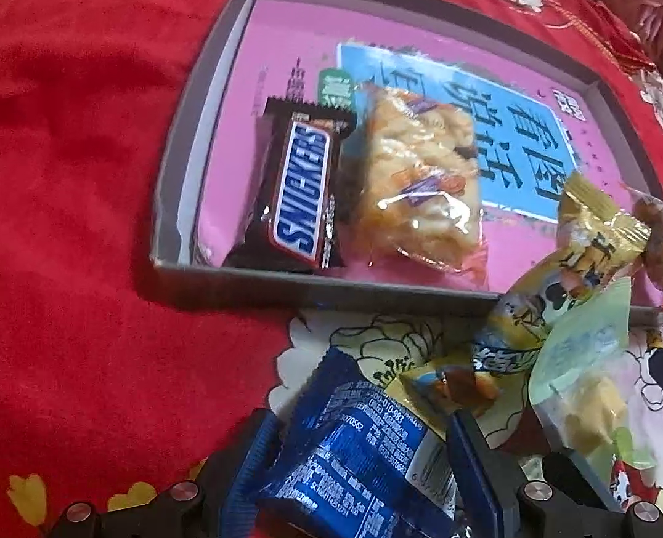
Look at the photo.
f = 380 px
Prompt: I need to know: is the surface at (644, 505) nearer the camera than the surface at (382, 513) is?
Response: yep

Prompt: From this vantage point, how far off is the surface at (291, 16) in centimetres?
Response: 20.8 cm.

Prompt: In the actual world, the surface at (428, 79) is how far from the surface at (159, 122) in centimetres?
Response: That's roughly 15.6 cm.

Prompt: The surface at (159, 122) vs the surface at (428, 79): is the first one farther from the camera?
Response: nope

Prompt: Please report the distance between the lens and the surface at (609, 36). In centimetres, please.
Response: Somewhere near 34.5 cm.

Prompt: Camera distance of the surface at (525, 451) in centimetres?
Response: I'd say 13.3 cm.

